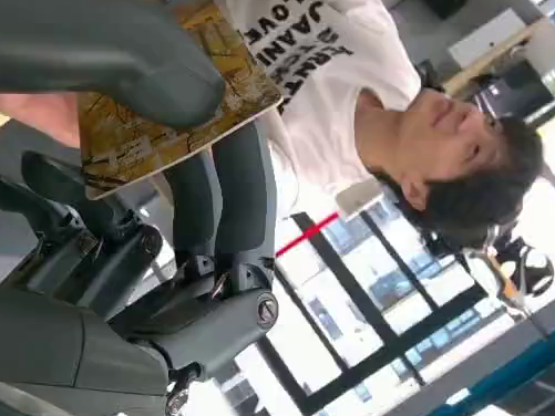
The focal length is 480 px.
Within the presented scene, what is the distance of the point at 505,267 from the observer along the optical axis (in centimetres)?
193.9

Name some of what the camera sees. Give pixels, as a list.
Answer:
- card (130, 149)

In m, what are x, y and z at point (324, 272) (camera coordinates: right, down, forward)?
(0.432, 0.623, 4.654)

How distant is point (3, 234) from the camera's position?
8.453 feet

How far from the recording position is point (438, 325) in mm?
4454

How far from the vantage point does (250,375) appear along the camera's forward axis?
4.651 meters

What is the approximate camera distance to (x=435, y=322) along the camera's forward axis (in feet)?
14.637

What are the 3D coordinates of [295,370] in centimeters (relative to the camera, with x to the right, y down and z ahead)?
(16.1, 155.5, 458.7)

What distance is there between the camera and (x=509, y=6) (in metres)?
2.748

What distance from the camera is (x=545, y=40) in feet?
8.708

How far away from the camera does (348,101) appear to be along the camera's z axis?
2.817 ft
